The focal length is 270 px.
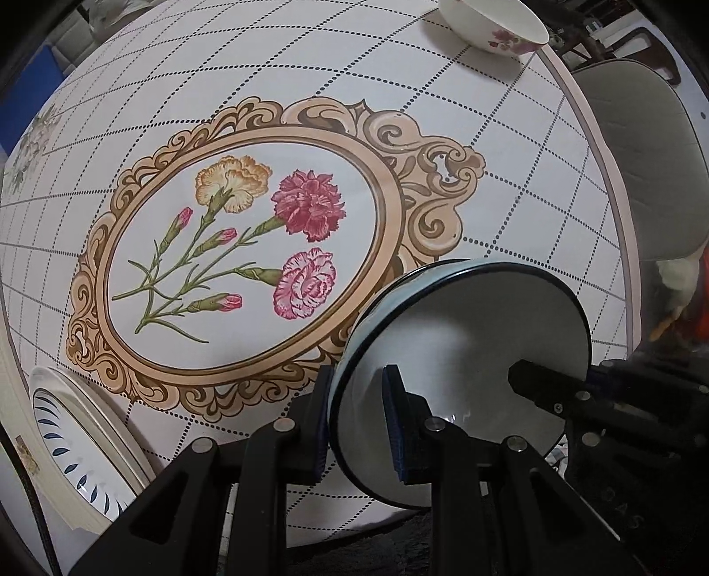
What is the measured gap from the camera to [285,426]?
7.4cm

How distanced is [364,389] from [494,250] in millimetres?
127

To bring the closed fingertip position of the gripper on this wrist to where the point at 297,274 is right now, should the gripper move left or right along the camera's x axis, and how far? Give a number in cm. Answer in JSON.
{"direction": "left", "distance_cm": 3.3}

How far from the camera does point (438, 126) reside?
0.485ft

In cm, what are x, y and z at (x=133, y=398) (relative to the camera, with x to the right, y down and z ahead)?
(-17.8, 7.6, 15.3)

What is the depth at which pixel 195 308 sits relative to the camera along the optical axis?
0.492 feet

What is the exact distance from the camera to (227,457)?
0.215 feet

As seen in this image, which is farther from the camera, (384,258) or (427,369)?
(384,258)

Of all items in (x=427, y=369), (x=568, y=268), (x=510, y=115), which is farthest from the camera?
(x=568, y=268)

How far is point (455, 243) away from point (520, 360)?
0.08 m

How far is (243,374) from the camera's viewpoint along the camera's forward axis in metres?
0.16

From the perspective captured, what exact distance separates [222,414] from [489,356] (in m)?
0.17

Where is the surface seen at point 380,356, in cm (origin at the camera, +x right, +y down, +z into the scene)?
(1.2, 2.4, 12.1)

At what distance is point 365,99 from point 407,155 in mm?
51

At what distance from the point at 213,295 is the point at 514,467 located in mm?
170

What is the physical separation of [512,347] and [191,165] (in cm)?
21.5

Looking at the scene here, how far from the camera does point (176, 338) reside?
151mm

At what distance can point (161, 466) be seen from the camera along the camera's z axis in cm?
16.3

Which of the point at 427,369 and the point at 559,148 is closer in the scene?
the point at 427,369

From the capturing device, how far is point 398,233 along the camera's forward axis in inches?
6.13

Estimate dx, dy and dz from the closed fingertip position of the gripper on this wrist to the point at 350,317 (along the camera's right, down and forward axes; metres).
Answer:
(-0.002, -0.027, 0.029)

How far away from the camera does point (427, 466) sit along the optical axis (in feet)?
0.20

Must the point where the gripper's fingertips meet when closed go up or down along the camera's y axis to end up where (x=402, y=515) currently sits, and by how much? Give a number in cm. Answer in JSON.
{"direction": "down", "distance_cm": 16.4}

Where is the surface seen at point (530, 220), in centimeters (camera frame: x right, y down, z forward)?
(13.3, -6.3, 16.3)

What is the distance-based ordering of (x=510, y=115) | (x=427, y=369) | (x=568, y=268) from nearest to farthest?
(x=427, y=369) < (x=510, y=115) < (x=568, y=268)

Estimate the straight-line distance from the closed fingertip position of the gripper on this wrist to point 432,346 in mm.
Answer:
42
